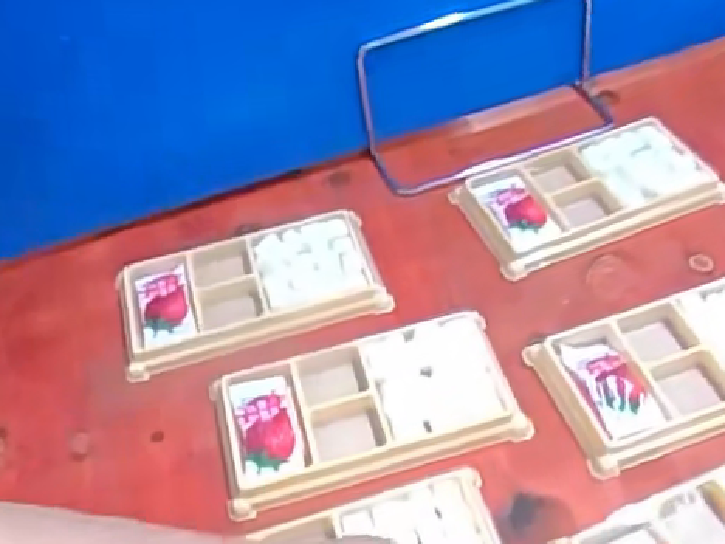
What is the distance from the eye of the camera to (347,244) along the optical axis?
0.498m

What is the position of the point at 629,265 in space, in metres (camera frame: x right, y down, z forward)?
(0.144, -0.003, 0.481)

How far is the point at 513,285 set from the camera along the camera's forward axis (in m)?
0.482

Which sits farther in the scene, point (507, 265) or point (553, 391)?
point (507, 265)

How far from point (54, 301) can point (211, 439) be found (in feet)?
0.470

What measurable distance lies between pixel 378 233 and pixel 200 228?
105mm

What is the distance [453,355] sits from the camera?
1.423 ft

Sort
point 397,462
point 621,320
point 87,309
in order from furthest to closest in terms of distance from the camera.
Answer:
point 87,309 → point 621,320 → point 397,462

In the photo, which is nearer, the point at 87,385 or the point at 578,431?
the point at 578,431

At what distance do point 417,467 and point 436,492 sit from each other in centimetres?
2.0

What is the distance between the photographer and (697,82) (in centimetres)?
58.7

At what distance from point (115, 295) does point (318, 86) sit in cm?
17.1

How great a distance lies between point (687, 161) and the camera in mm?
522

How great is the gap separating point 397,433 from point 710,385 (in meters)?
0.150

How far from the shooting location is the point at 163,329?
1.559 feet

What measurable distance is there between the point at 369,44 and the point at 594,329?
21.0cm

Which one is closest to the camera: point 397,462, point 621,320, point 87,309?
point 397,462

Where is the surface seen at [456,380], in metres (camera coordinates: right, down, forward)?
(0.044, 0.051, 0.421)

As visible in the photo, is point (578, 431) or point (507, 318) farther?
point (507, 318)

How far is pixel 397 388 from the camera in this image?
1.374ft

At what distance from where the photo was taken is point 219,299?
490 millimetres

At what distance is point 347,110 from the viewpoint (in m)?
0.581

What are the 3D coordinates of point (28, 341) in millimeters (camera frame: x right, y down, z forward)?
(-180, 38, 500)
